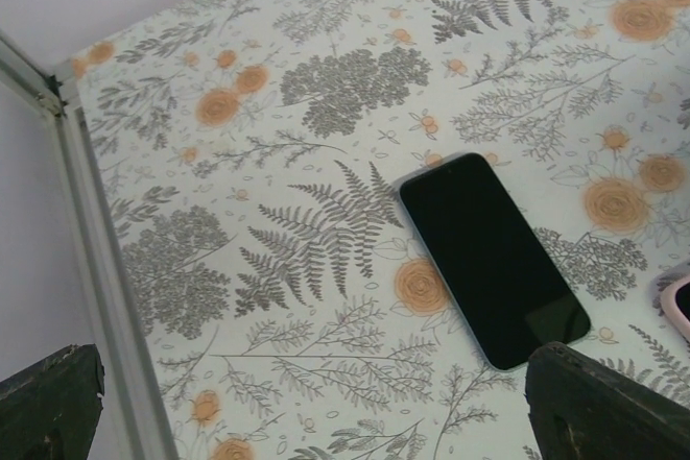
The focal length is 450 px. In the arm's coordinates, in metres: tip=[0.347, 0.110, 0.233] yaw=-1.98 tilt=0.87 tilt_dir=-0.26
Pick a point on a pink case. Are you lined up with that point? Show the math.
Pink case: at (679, 319)
Where the gripper would land if lowered vertically: (376, 397)
Error right in the image ≈ 0.189 m
Error up in the image ≈ 0.043 m
Image right, in the arm's axes = (cos(yaw), sin(yaw)) = (cos(-1.98), sin(-1.98)) = (-0.398, -0.917)
Image up, in the arm's axes = (-sin(yaw), cos(yaw)) = (0.917, -0.398)
Move = error right × image right + error up × image up = 0.189 × (-0.398, -0.917) + 0.043 × (0.917, -0.398) = (-0.036, -0.190) m
New position = tip + move = (0.347, 0.110) + (-0.036, -0.190) = (0.311, -0.080) m
Length of the move = √((-0.036)² + (-0.190)²) = 0.193 m
Lined up (within 0.02 m)? 0.193 ≥ 0.02, so no
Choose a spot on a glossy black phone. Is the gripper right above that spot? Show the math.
Glossy black phone: at (519, 306)
Where the gripper would land if lowered vertically: (376, 397)
Error right in the image ≈ 0.097 m
Error up in the image ≈ 0.054 m
Image right, in the arm's axes = (cos(yaw), sin(yaw)) = (cos(-1.98), sin(-1.98)) = (-0.398, -0.917)
Image up, in the arm's axes = (-sin(yaw), cos(yaw)) = (0.917, -0.398)
Move = error right × image right + error up × image up = 0.097 × (-0.398, -0.917) + 0.054 × (0.917, -0.398) = (0.011, -0.110) m
New position = tip + move = (0.347, 0.110) + (0.011, -0.110) = (0.358, 0.000) m
Length of the move = √(0.011² + (-0.110)²) = 0.111 m
Lined up (within 0.02 m)? 0.111 ≥ 0.02, so no
